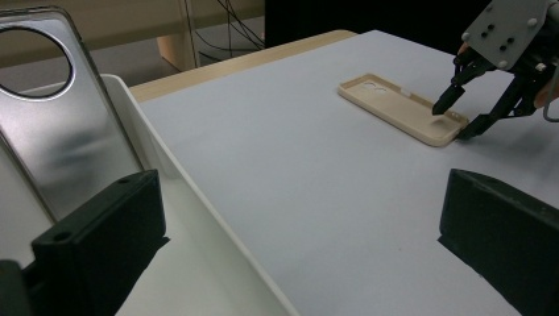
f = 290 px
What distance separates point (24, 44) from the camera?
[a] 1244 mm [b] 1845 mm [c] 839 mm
[a] 1244 mm
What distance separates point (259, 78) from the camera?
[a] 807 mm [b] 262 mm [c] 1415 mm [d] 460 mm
[d] 460 mm
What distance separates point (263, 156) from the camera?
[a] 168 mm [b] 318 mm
[b] 318 mm
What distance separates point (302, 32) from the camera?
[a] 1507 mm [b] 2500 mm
[a] 1507 mm
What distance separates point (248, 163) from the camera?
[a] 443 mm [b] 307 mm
[b] 307 mm
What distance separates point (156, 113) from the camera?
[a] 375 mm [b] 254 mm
[a] 375 mm
